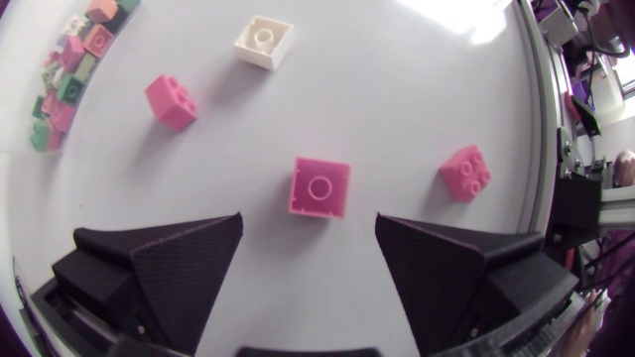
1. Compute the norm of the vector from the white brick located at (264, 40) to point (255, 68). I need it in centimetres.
2.3
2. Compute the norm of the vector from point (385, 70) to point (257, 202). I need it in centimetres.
13.6
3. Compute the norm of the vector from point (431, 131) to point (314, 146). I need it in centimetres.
9.1
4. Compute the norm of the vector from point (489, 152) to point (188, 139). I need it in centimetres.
25.0
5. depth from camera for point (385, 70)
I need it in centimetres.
15.8
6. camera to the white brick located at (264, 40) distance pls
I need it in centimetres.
14.6
